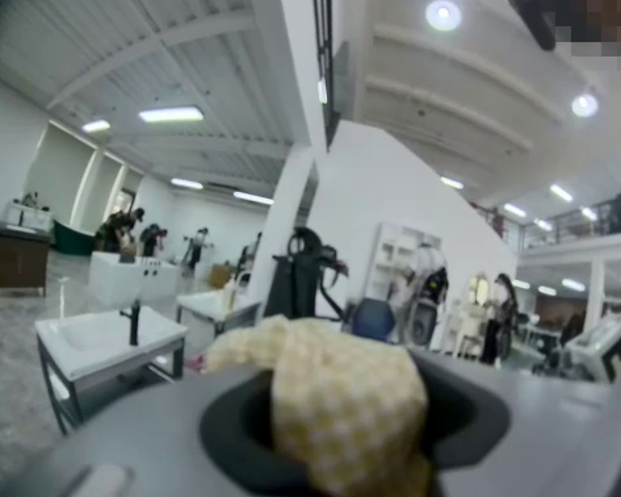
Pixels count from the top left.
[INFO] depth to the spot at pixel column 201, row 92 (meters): 1.92
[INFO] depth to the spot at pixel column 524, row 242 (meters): 3.96
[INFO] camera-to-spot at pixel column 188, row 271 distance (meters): 5.28
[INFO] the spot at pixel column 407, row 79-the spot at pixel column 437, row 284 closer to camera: spot at pixel column 437, row 284
